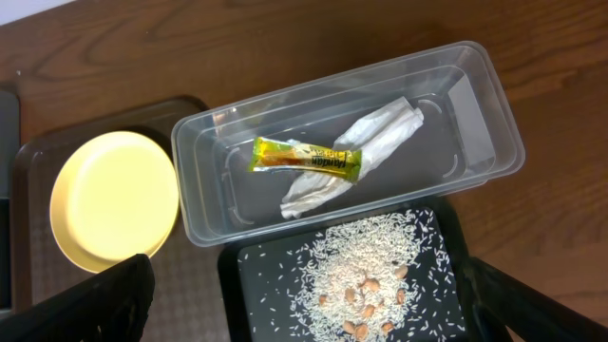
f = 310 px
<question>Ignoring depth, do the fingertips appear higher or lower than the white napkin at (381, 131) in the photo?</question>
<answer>lower</answer>
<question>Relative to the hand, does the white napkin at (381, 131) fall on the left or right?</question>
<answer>right</answer>
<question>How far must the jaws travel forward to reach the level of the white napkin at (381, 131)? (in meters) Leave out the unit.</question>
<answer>0.278</answer>
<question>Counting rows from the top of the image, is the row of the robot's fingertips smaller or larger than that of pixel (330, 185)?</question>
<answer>larger</answer>
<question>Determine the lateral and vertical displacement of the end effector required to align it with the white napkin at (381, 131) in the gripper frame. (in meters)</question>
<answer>0.093 right, 0.039 down</answer>
